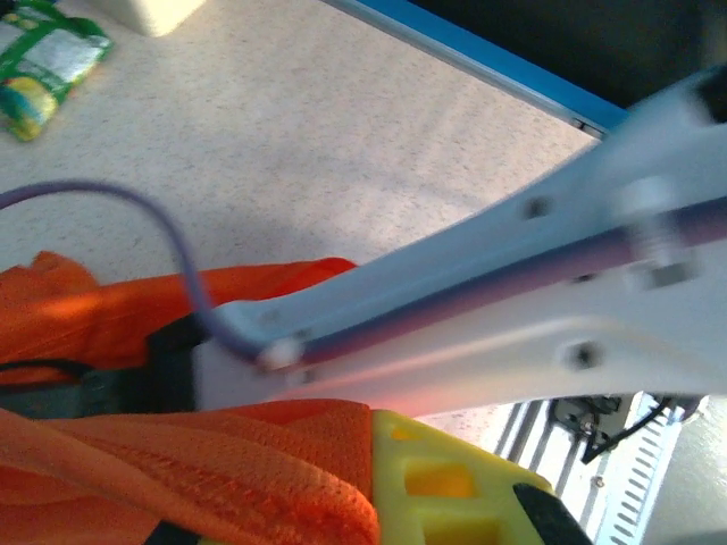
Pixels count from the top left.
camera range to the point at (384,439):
7.5 cm
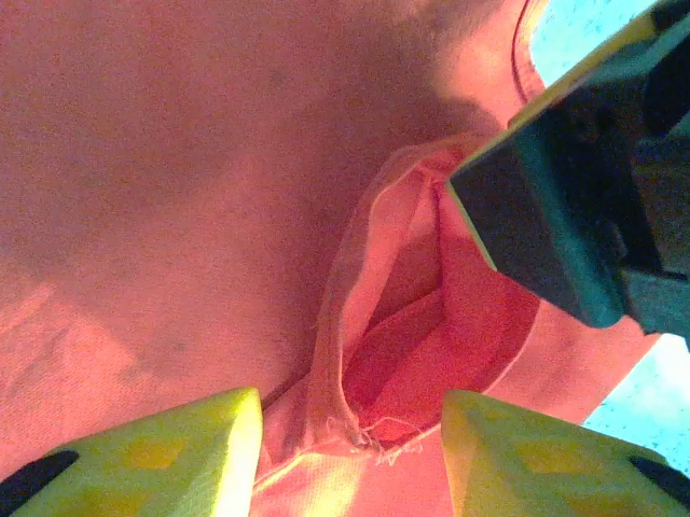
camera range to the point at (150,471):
6.1 cm
